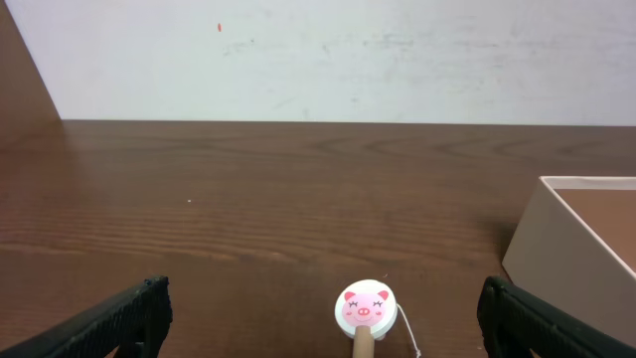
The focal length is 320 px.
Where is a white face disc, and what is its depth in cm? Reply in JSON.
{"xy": [365, 303], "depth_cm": 25.6}
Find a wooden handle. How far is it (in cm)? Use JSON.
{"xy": [363, 338], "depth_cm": 23.1}
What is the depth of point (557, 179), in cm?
26.2
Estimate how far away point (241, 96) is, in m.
0.59
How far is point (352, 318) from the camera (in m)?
0.25
